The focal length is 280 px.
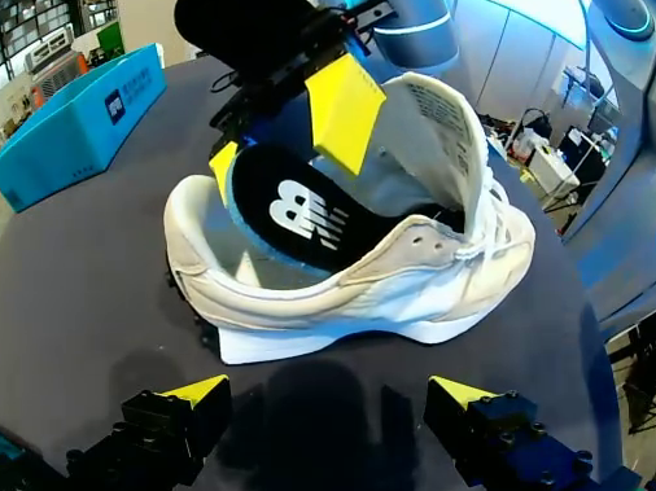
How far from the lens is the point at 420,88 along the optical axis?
99 millimetres

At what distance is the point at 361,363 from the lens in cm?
18.2

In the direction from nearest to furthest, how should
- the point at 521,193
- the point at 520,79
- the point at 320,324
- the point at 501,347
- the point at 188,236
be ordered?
the point at 188,236 → the point at 320,324 → the point at 501,347 → the point at 521,193 → the point at 520,79

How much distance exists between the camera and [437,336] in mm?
181

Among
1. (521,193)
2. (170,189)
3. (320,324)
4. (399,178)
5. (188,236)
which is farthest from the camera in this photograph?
(521,193)

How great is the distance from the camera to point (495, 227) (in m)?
0.154

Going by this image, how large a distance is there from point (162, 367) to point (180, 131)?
1.185 feet

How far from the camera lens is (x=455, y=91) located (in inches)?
3.28

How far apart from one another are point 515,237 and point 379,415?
0.165m

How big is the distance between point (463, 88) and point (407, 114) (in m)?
2.461

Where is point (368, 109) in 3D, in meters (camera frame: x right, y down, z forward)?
(0.015, -0.052, 0.094)

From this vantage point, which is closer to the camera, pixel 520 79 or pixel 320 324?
pixel 320 324

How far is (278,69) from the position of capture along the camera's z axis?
132 mm

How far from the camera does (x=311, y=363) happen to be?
180 mm

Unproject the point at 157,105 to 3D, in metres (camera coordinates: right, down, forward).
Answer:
(-0.365, -0.316, 0.454)

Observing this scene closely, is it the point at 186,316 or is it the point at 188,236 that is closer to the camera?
the point at 188,236

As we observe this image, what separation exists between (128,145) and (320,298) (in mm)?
460

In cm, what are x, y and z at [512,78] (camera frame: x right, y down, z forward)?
(159.2, -154.2, 166.8)

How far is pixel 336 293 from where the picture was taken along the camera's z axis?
12.0cm

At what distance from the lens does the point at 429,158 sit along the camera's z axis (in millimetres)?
137

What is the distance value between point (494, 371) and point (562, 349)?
10.0 centimetres

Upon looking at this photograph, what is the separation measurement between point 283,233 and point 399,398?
0.478 feet

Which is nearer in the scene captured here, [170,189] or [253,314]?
[253,314]
